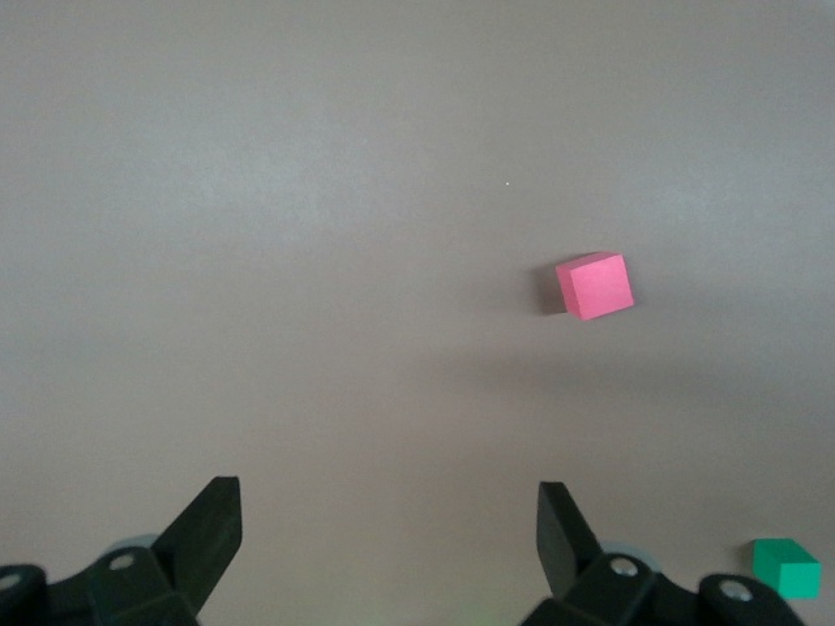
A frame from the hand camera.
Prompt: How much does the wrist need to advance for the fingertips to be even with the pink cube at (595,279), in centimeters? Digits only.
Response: 39.5

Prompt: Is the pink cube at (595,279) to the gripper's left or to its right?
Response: right

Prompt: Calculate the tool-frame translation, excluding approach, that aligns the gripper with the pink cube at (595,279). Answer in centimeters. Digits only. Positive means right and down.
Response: 20.0, -7.0

